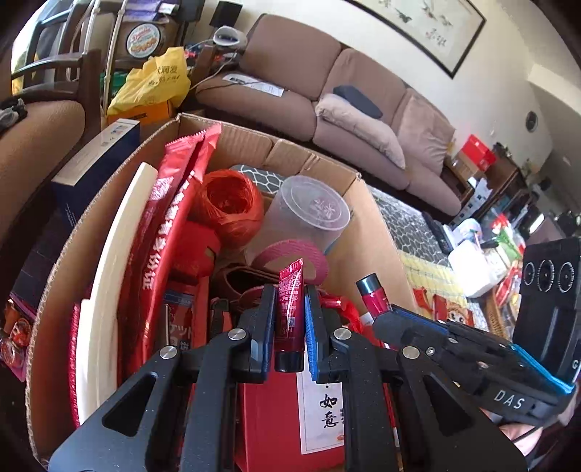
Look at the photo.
Q: What distance is the cardboard box at 367,232 from the camera at in centimetres?
A: 24.7
Q: The red tube at 289,315 and the spot at 276,62: which is further from the camera?
A: spot at 276,62
Q: Measured from the camera, is the spot at 187,167 farther than the spot at 234,218?
A: No.
Q: Find the distance between the spot at 303,100 and the camera. I need it in centimetres.
A: 109.8
Q: How far are the spot at 187,167 and the red tube at 289,315 from each other in centimetres?
A: 12.3
Q: Compute the depth difference, the spot at 392,271 minus the spot at 134,256. I need it in centimetres.
A: 9.0
Q: In the actual world, the cardboard box at 367,232 is how far from the spot at 134,256 in centimetres?
A: 22.8
